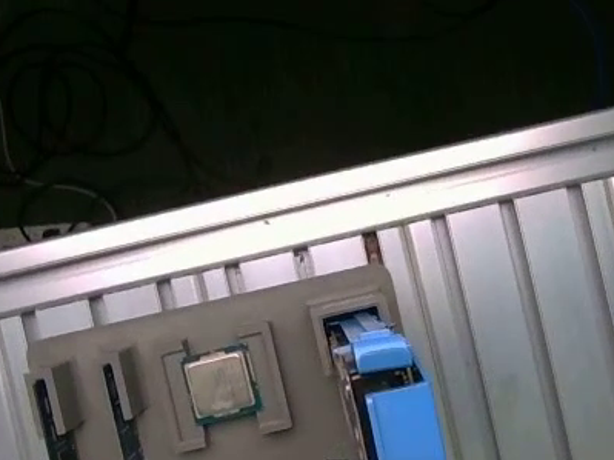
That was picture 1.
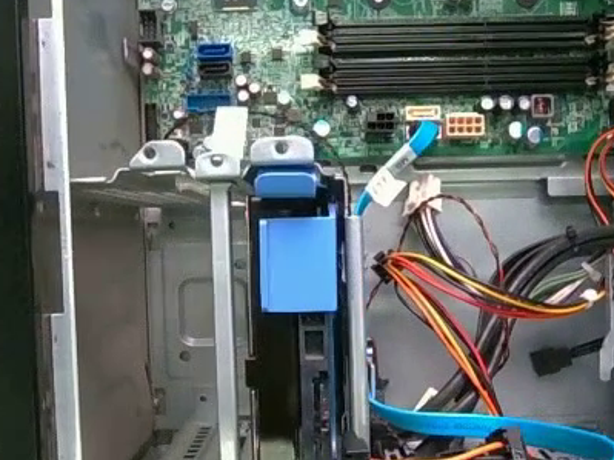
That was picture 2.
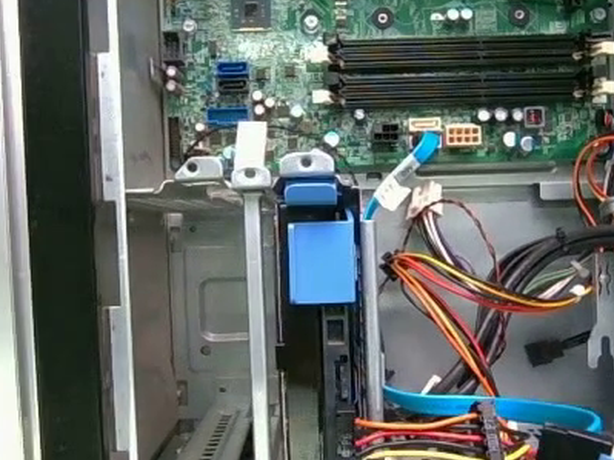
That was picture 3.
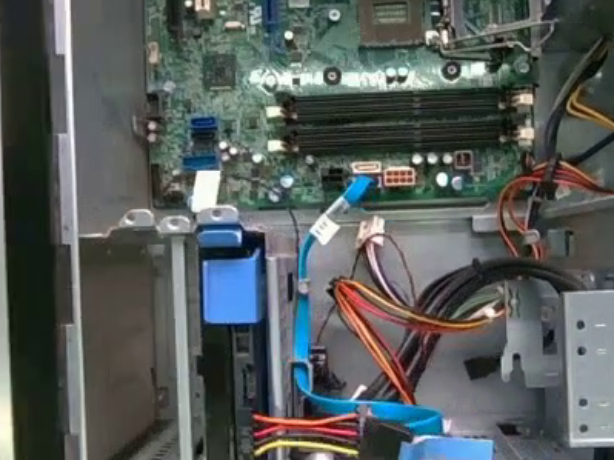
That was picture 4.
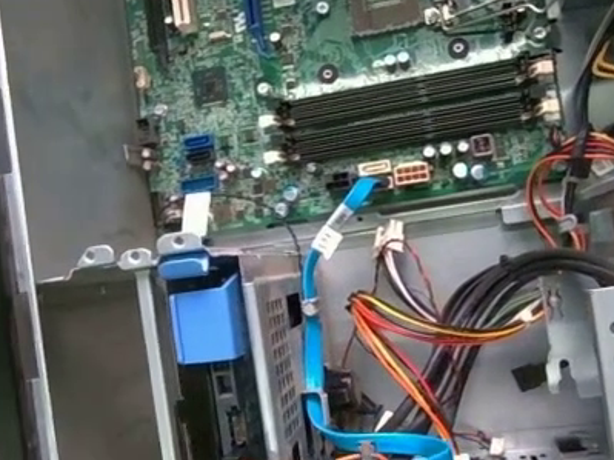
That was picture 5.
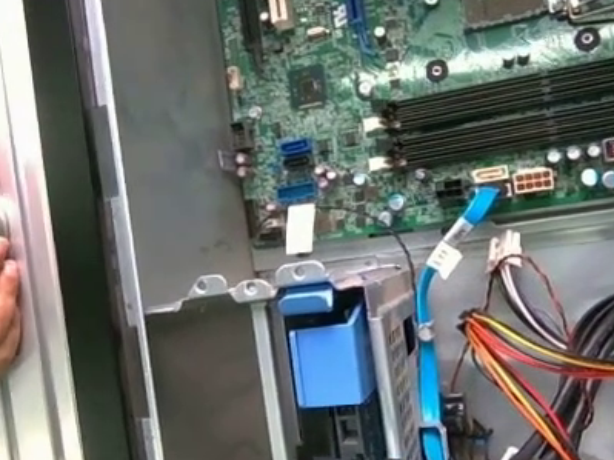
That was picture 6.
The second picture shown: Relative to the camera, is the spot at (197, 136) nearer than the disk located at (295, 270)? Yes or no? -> no
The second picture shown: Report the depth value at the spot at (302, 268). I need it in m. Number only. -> 0.169
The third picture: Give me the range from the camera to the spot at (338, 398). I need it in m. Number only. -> 0.199
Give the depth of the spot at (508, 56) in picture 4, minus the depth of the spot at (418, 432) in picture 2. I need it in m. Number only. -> 0.152
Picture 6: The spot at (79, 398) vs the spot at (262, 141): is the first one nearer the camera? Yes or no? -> yes
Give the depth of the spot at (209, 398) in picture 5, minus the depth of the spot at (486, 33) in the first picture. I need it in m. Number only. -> -0.984
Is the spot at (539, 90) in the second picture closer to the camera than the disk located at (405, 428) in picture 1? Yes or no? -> no
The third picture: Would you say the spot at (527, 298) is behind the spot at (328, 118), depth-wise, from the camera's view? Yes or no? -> no
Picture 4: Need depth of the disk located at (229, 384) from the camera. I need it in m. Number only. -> 0.252
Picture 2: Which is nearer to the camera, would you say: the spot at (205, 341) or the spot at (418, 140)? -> spot at (418, 140)
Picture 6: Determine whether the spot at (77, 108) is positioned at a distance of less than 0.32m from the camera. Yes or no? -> yes
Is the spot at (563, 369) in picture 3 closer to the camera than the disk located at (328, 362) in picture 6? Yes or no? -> no
